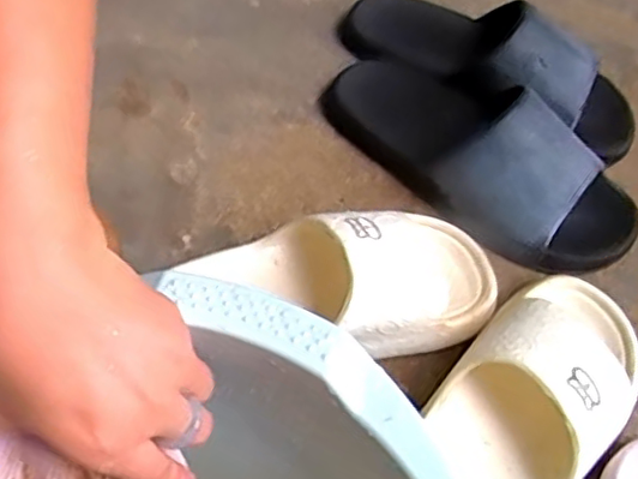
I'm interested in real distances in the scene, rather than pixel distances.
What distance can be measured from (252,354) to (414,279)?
0.17 metres

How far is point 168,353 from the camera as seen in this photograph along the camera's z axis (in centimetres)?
30.1

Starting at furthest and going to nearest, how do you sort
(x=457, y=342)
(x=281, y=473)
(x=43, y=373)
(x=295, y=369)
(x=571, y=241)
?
1. (x=571, y=241)
2. (x=457, y=342)
3. (x=281, y=473)
4. (x=295, y=369)
5. (x=43, y=373)

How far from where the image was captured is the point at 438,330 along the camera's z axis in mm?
482

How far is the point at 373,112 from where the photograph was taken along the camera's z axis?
578 mm

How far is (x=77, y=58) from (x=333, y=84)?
0.34m

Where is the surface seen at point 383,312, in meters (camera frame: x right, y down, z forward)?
(0.041, 0.046, 0.455)

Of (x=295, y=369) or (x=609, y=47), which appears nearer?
(x=295, y=369)

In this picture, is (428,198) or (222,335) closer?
(222,335)

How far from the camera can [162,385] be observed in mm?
299

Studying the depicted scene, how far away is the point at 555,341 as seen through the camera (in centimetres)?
43.9

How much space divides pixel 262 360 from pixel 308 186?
0.25 m

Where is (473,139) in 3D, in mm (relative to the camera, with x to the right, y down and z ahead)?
(114, -74, 530)

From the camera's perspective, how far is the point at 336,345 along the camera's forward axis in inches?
13.20

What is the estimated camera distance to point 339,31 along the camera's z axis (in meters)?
0.66

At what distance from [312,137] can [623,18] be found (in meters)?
0.35

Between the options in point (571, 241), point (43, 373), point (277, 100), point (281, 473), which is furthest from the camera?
point (277, 100)

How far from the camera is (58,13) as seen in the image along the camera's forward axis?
27.9 centimetres

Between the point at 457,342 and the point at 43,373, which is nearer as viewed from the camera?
the point at 43,373

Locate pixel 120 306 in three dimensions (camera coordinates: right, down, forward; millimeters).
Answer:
(-80, 27, 294)

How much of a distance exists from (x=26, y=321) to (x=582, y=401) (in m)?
0.31

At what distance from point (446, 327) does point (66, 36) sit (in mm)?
307

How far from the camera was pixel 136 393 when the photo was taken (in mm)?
291
